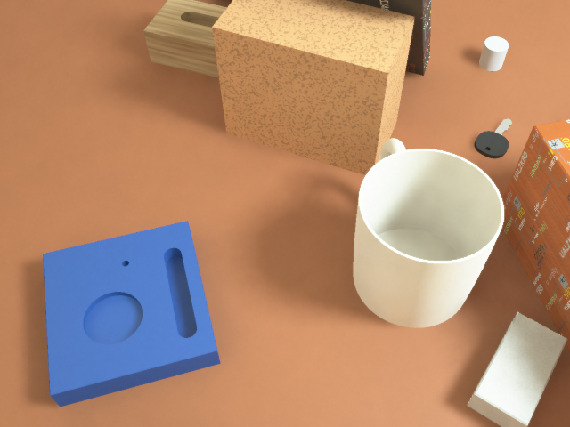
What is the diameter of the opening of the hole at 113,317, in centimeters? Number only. 3.6
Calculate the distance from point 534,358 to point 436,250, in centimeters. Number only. 10.0
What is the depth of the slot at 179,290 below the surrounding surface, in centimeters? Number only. 1.0
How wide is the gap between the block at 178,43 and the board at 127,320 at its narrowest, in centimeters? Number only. 16.7
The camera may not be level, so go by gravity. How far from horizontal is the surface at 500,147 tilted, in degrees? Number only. 0
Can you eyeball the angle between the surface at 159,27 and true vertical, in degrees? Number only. 90
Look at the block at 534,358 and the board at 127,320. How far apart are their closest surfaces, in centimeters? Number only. 15.0
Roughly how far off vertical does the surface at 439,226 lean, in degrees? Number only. 3
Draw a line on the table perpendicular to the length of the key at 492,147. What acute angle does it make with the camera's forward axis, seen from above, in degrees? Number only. 53
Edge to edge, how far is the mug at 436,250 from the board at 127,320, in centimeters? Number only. 9.7
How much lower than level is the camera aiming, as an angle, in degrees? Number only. 53
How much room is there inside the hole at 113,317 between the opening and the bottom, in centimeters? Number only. 0.5
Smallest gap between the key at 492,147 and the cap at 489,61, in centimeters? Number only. 6.1
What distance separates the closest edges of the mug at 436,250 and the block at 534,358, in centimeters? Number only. 3.0
